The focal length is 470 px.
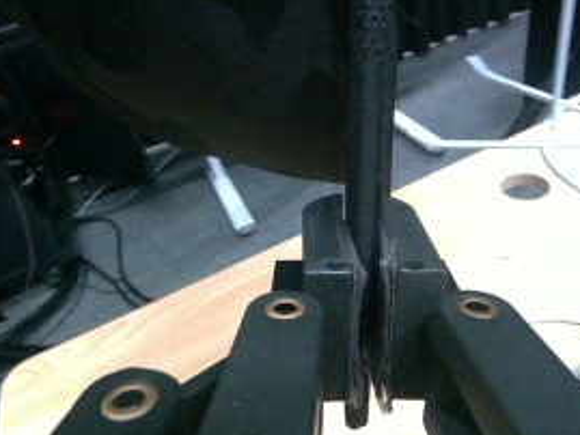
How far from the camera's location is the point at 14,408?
413 millimetres

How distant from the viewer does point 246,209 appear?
1632 mm

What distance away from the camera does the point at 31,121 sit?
1667mm

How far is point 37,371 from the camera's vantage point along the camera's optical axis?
44.0cm

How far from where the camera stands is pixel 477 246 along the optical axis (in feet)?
1.435

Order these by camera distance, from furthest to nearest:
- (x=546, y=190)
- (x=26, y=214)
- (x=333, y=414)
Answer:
(x=26, y=214), (x=546, y=190), (x=333, y=414)

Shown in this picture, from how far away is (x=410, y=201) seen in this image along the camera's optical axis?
513 mm

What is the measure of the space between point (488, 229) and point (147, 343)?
343mm

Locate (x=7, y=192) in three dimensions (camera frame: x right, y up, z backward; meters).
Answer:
(-0.760, 0.067, -1.290)

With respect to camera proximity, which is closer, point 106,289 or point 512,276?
point 512,276

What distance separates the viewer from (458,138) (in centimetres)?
166.5

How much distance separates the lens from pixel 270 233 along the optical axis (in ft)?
4.928

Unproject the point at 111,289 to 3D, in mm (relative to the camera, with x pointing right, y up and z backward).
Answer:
(-549, -223, -1463)

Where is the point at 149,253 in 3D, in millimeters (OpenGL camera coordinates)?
(-459, -117, -1560)

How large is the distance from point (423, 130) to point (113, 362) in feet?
4.932

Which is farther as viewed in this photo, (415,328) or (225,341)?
(225,341)

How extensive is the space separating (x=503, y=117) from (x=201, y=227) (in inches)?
46.27

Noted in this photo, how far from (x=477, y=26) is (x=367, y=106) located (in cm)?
270.3

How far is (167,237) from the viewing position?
1610mm

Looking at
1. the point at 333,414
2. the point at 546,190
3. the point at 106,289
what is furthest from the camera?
the point at 106,289

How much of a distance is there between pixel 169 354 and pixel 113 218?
57.69 inches

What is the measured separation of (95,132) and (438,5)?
168.6 centimetres

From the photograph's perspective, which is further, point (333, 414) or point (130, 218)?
point (130, 218)
